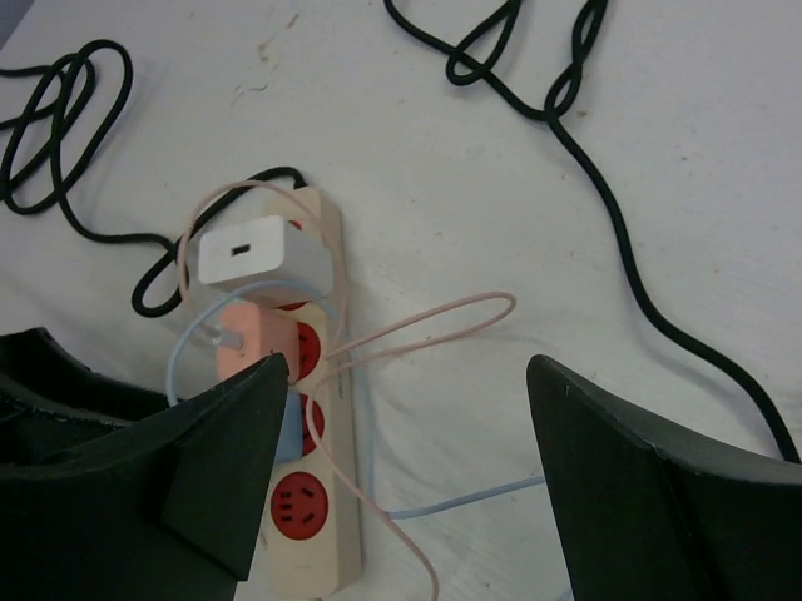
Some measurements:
In OpenGL-style texture coordinates with v = 0 at the bottom of the image, which has the greater v, the white boxy plastic charger block at (260, 249) or the power strip at (310, 522)?
the white boxy plastic charger block

After a left-right mirror of this image, would the white boxy plastic charger block at (260, 249) sit in the right or left half?
right

If the image is covered over from the bottom upward, is the power strip at (310, 522) hidden before the white boxy plastic charger block at (260, 249)?
yes

